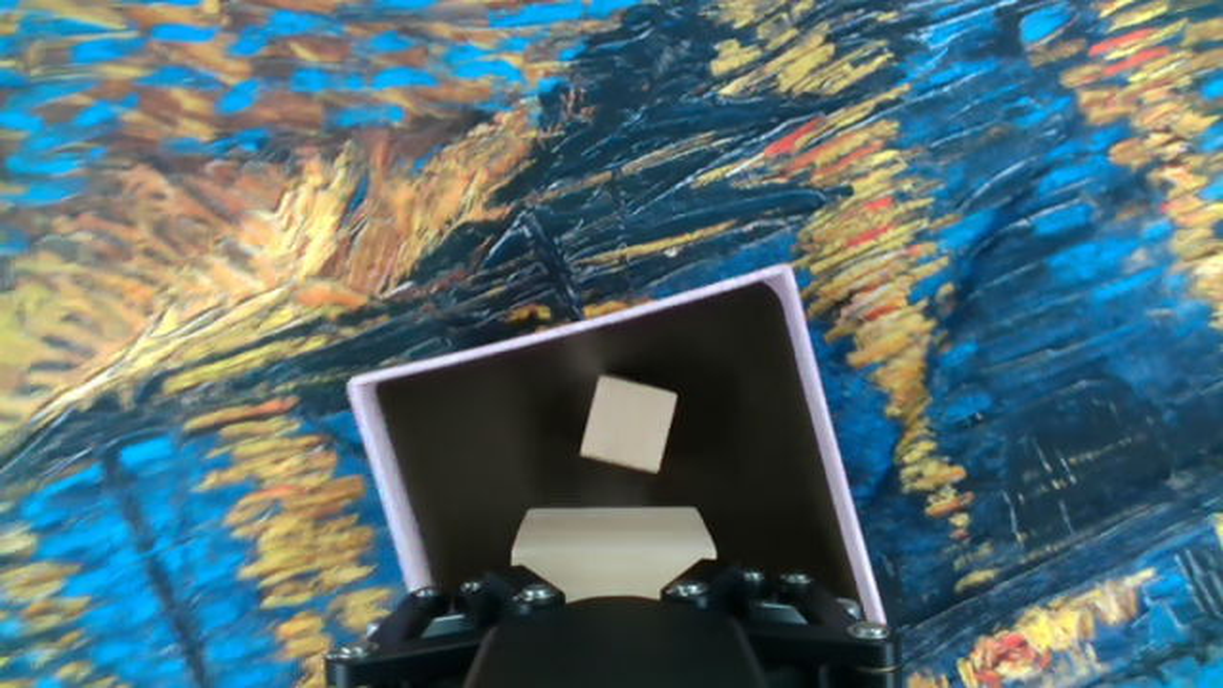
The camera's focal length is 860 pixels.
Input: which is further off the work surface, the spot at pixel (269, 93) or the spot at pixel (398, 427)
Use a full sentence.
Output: The one that's higher is the spot at pixel (398, 427).
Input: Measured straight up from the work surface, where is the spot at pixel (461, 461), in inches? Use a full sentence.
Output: Relative to the work surface, the height of the spot at pixel (461, 461) is 0.6 inches.
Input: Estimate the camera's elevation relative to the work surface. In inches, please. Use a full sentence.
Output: The lens's height over the work surface is 13.6 inches.
